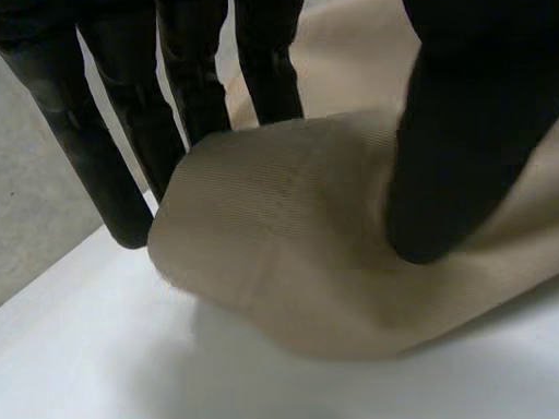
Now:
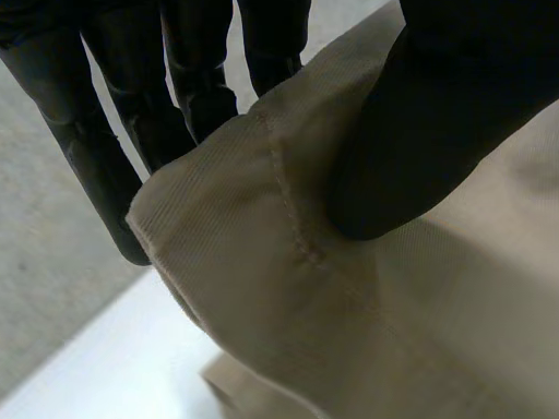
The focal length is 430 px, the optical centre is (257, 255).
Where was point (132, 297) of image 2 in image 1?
[22, 297]
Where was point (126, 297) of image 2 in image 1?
[15, 298]
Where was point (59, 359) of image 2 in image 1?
out of view
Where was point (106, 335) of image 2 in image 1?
out of view
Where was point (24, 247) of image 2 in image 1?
out of view
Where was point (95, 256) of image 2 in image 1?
out of view
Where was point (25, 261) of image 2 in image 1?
out of view
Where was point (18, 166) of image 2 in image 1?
out of view
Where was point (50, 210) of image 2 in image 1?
out of view
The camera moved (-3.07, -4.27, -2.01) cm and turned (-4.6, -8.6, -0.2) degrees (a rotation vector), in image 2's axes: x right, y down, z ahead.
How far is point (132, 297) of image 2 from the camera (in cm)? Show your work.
Match in image 1: (22, 297)
Lens distortion: small
Corrected for the turn = (22, 297) rotated by (4.6, 8.6, 0.2) degrees = (101, 260)
Disparity in y = 260 - 297 = -37 px
Pixels from centre = 260 - 255 = 5 px
Depth = (focal length * move down - pixels from centre * move ahead) / disparity = (430 * (-4.27) - 5 * (-2.01)) / (-37) = (-1836.1 - (-10.05)) / (-37) = -1826.05 / (-37) = 49.4 cm
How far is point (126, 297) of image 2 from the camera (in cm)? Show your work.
Match in image 1: (15, 298)
Lens distortion: small
Corrected for the turn = (15, 298) rotated by (4.6, 8.6, 0.2) degrees = (95, 261)
Disparity in y = 261 - 297 = -36 px
Pixels from centre = 261 - 255 = 6 px
Depth = (focal length * move down - pixels from centre * move ahead) / disparity = (430 * (-4.27) - 6 * (-2.01)) / (-36) = (-1836.1 - (-12.06)) / (-36) = -1824.04 / (-36) = 50.7 cm
